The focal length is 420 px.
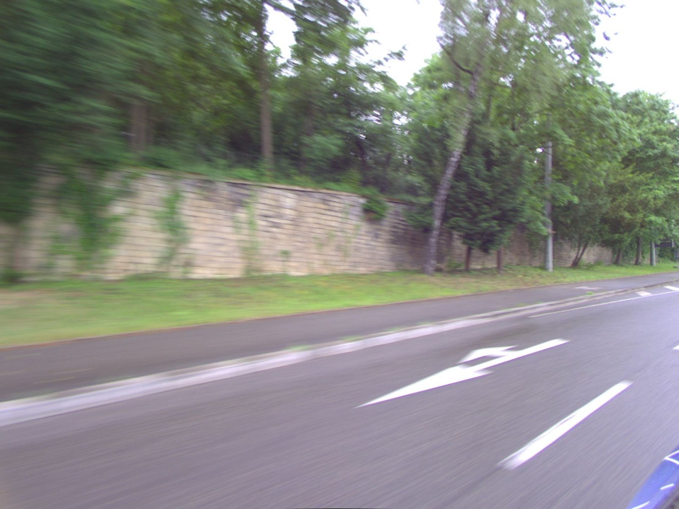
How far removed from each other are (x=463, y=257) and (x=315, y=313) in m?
15.2

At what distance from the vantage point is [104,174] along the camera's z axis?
1090 cm

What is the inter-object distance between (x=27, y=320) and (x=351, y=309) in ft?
20.0

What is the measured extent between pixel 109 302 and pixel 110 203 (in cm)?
343

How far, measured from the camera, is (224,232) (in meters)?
13.2

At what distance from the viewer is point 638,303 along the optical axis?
511 inches

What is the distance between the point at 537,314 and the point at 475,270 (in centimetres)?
962

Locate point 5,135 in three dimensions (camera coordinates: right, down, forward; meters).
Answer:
(-5.94, -2.04, 7.48)

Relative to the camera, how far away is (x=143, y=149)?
13014 millimetres

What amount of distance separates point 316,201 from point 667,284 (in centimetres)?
1836

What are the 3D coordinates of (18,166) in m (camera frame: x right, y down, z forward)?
(-6.39, -1.69, 8.38)

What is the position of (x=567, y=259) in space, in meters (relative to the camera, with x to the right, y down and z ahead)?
(17.40, 0.35, 32.17)

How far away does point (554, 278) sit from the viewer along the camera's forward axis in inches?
800

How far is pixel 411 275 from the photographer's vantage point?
54.8 ft

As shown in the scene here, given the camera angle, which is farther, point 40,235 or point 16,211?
point 40,235

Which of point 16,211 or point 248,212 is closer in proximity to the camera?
point 16,211

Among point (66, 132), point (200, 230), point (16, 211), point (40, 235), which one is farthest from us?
point (200, 230)

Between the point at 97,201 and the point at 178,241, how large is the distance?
2.34 metres

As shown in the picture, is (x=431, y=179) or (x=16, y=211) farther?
(x=431, y=179)

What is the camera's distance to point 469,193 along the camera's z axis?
726 inches

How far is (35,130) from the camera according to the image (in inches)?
353

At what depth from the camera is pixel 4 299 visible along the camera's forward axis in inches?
312

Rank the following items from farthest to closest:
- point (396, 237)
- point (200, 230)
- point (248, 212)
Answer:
point (396, 237) → point (248, 212) → point (200, 230)
